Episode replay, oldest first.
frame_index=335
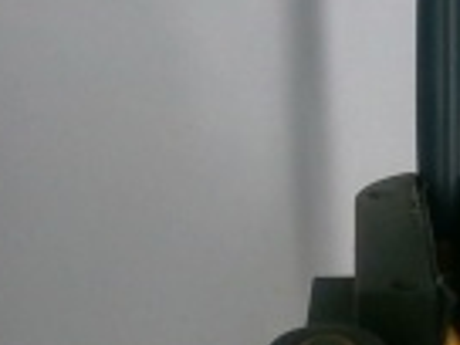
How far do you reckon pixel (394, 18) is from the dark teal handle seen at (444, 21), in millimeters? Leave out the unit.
74
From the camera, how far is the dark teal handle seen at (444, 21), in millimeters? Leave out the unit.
89
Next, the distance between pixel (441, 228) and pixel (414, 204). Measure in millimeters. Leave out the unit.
6
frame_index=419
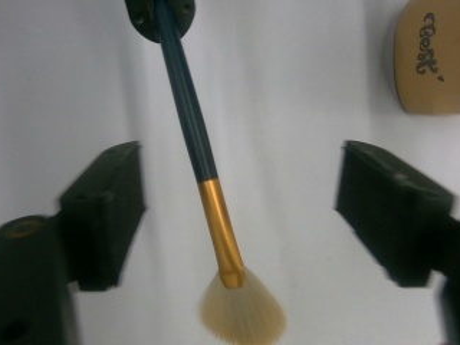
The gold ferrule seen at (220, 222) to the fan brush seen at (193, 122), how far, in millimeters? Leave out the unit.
35
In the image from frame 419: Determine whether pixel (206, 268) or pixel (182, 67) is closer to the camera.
pixel (182, 67)
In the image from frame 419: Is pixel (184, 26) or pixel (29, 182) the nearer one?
pixel (184, 26)
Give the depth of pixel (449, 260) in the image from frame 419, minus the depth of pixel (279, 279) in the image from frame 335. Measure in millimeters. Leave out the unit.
-96
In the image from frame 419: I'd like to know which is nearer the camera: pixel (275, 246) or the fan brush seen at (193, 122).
fan brush seen at (193, 122)
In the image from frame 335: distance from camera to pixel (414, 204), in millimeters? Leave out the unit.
91
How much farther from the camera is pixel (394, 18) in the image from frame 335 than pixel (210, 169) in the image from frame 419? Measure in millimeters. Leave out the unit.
60
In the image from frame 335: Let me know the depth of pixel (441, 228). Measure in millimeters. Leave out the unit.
94
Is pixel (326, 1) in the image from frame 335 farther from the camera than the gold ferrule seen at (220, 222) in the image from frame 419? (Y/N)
Y.
